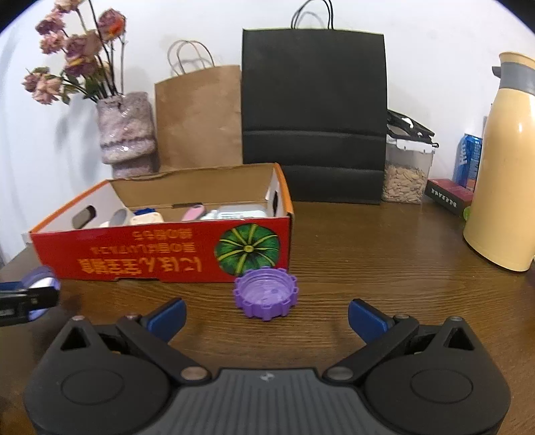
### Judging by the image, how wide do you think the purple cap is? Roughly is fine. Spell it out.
five centimetres

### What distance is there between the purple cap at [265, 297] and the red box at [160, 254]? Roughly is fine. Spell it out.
eleven centimetres

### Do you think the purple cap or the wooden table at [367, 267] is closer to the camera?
the purple cap

